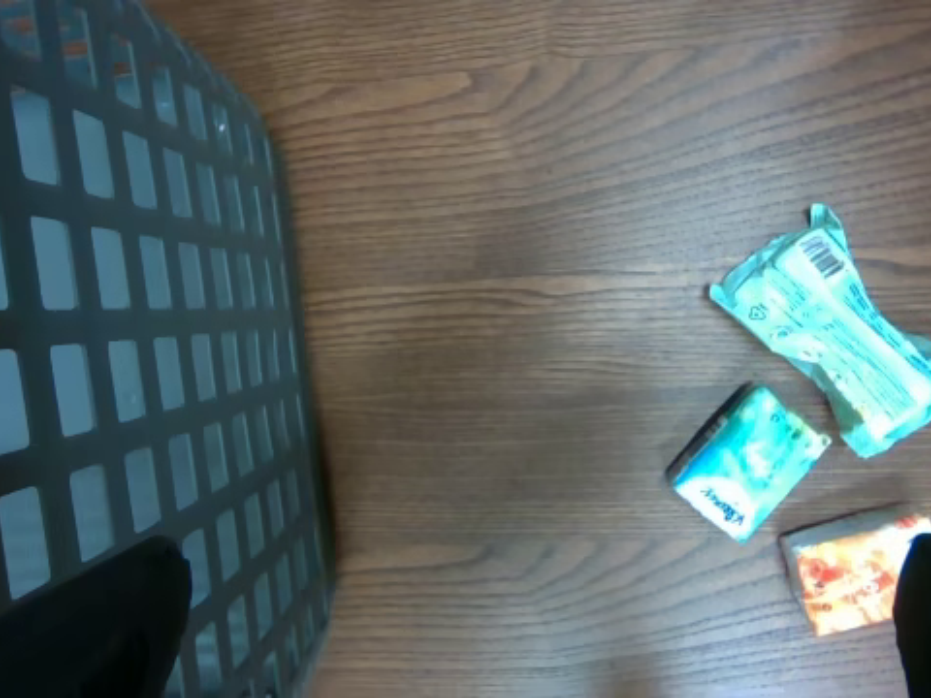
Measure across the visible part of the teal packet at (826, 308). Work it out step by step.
Actual size ≈ 12.2 cm
Opposite edges: (767, 245), (930, 419)
Apparent size = √((930 − 767)² + (419 − 245)²) = 238 px
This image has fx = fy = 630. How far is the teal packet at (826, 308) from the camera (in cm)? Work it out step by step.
Depth = focal length × actual size / apparent size = 630 × 12.2 / 238 = 32.3 cm
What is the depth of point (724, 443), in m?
0.341
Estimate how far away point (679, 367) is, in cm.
36.8
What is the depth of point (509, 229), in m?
0.373
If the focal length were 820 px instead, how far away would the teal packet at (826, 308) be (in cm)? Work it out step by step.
Depth = focal length × actual size / apparent size = 820 × 12.2 / 238 = 42.0 cm
